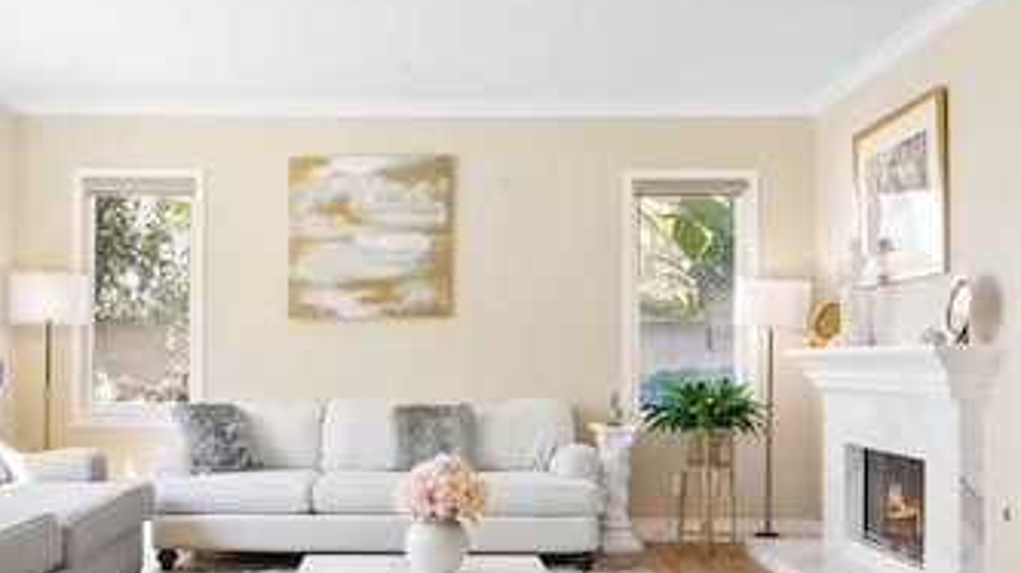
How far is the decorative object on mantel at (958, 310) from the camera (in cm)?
407.0
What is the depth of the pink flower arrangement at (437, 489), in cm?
341.6
